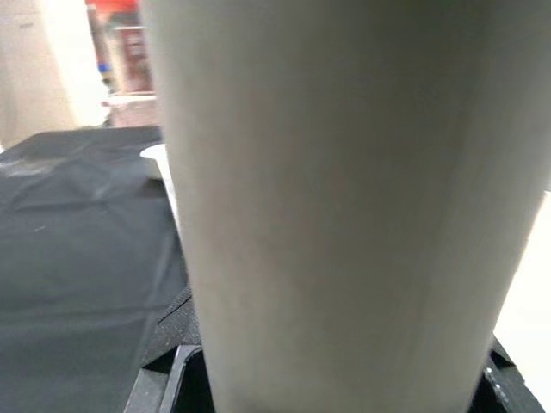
How far back from the lens is point (78,315)? Tell me briefly.
28.4 centimeters, roughly.
what is distance of point (55,250) to the camera
Tell me briefly.
Maybe 37.2 centimeters.
What's the depth to point (358,335)? Answer in a sentence.
It's 5.5 centimeters away.
How far does point (166,336) lie from the point of view of this shot? Tell me briefly.
Approximately 6.7 centimeters.
Say which is nearer to the lens: point (154,367) or point (134,277). Answer in a sentence.
That would be point (154,367).
Could you estimate how far point (177,50) is from the camera? Tell me briefly.
Maybe 4.3 centimeters.
Estimate the real-world distance between point (55,250) and point (78,315). Tell me briefly.
Somewhere around 12.3 centimeters.
